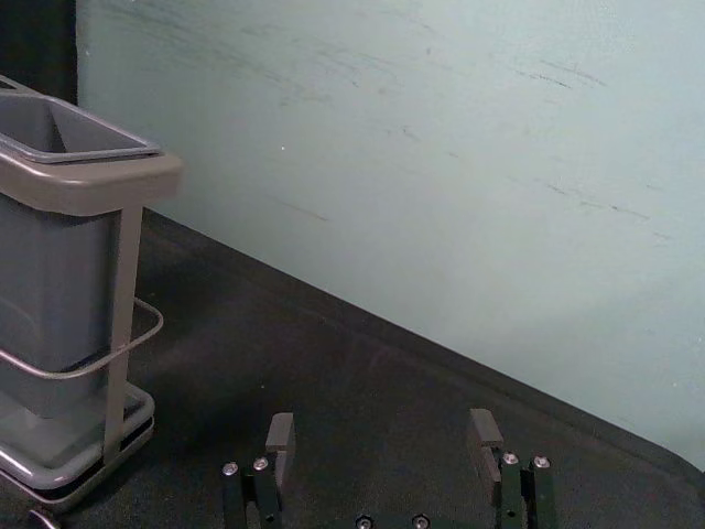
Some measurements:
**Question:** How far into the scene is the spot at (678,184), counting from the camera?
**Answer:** Approx. 58.0 cm

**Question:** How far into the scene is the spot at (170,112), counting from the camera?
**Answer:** Approx. 81.6 cm

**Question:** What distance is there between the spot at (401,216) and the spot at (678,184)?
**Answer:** Approx. 39.2 cm

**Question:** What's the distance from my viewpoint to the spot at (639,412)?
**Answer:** Approx. 72.9 cm

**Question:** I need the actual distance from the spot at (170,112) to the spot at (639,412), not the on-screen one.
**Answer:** Approx. 99.5 cm

